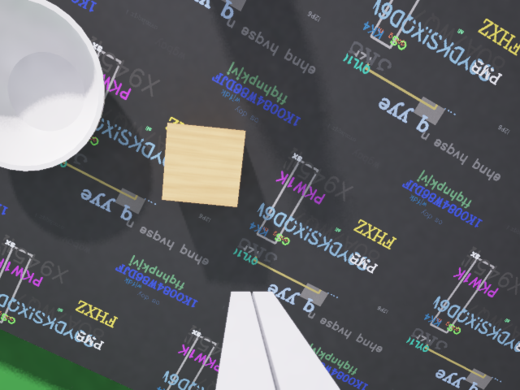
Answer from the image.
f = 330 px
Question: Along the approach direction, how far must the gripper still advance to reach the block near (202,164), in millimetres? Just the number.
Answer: 99

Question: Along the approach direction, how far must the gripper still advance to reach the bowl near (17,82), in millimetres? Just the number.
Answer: 141

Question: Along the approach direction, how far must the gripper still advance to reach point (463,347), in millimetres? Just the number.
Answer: 136

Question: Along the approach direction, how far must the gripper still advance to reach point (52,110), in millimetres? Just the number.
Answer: 140

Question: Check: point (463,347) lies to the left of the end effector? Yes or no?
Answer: no

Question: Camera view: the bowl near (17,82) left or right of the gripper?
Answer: left

